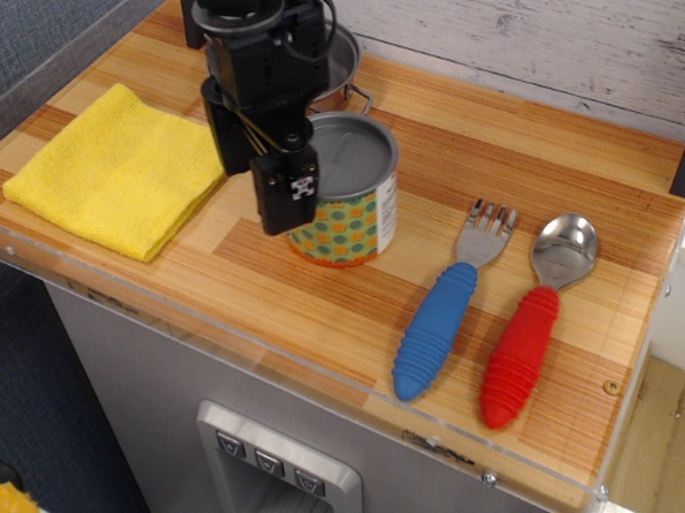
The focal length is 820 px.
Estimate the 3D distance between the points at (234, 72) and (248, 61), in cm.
0.8
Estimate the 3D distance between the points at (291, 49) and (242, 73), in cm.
2.4
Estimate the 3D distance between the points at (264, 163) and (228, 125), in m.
0.07
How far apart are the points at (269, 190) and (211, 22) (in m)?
0.08
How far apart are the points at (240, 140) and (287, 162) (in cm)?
7.4
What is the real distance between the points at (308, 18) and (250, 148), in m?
0.10
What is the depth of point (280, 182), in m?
0.37
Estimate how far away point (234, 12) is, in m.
0.35
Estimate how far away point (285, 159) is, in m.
0.36
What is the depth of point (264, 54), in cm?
36.0
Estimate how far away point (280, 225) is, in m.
0.40
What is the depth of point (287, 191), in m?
0.38
